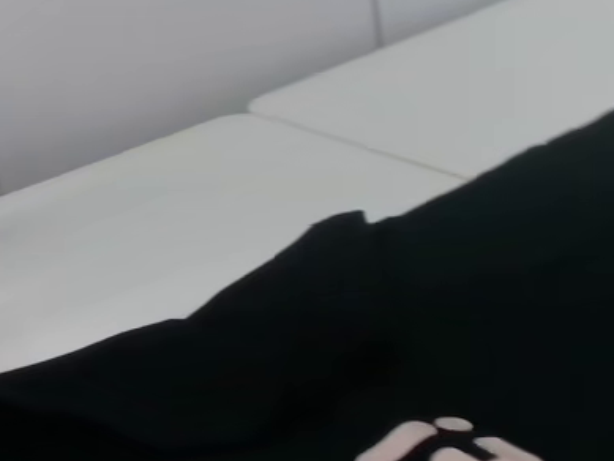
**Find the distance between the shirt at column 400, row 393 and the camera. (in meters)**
Approximately 0.406 meters

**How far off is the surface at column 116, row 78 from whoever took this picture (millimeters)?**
Approximately 810 millimeters

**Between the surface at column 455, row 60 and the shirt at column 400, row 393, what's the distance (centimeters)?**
Approximately 49.4 centimeters

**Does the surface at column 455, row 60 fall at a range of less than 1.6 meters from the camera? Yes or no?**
Yes

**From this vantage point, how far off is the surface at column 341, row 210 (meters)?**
Approximately 0.594 meters

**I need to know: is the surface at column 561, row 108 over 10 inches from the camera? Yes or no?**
Yes

